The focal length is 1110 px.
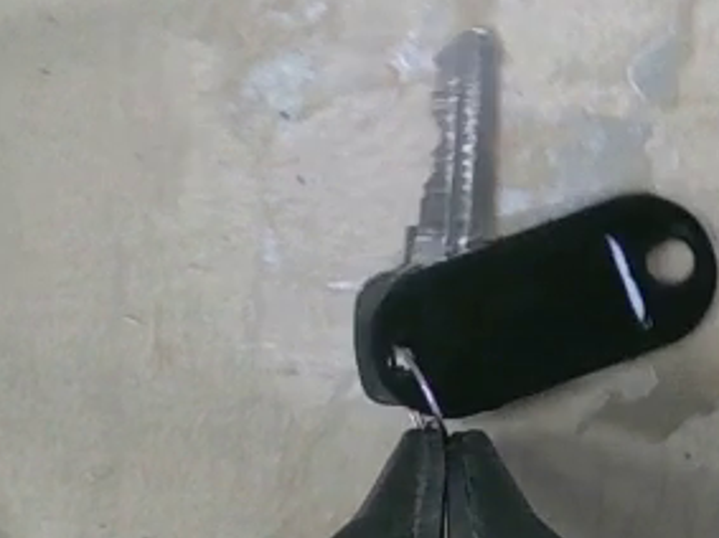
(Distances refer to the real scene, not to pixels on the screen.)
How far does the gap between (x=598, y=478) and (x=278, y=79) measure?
0.242 feet

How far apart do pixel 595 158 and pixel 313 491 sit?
0.069 meters

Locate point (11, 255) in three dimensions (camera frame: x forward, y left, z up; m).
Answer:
(0.184, 0.056, 0.002)

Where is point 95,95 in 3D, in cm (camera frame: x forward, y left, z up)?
(17.2, 4.0, 2.6)

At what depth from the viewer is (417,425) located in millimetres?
165

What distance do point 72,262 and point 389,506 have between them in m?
0.081

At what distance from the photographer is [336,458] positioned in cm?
17.2

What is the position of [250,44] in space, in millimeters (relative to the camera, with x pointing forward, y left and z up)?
(162, 15, 32)

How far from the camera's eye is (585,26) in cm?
14.4

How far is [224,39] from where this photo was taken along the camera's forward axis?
0.533 ft

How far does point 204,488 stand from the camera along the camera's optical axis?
7.15 inches

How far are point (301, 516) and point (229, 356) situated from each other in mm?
28

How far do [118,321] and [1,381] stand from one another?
0.087 ft

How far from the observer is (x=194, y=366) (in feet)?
0.580

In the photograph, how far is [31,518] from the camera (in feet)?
0.641

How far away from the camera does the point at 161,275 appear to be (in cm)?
17.5

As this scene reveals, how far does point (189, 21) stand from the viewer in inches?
6.47
